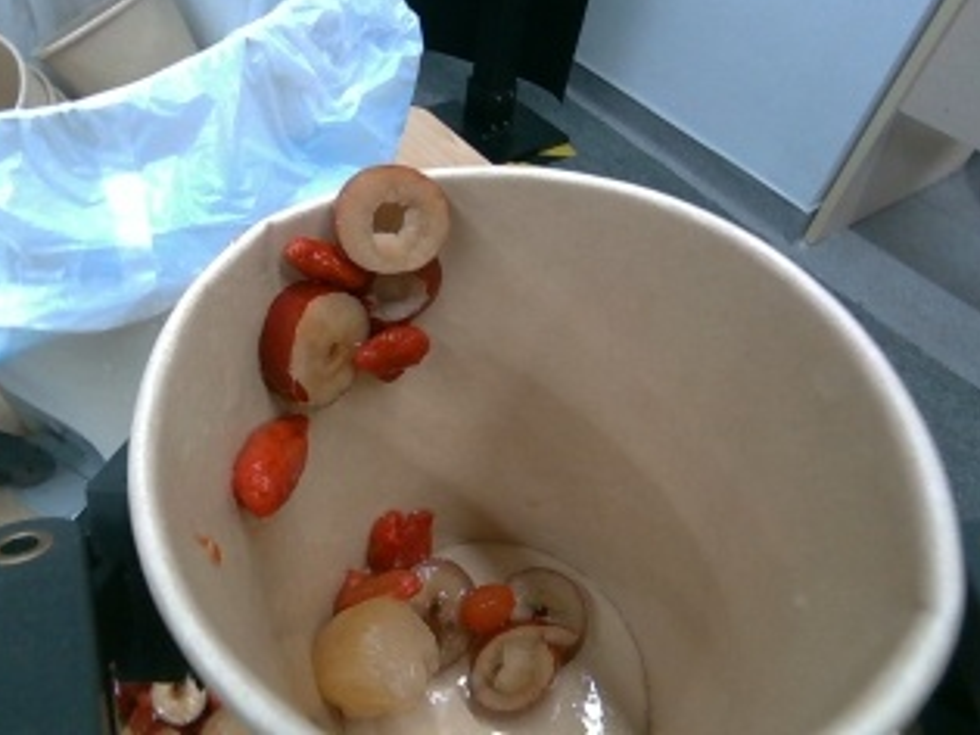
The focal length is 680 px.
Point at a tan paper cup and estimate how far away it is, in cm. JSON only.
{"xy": [648, 431], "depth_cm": 11.5}
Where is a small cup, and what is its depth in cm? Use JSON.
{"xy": [126, 38], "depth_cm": 30.9}
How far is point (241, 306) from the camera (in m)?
0.090
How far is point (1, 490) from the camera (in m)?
0.373
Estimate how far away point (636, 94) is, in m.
1.707
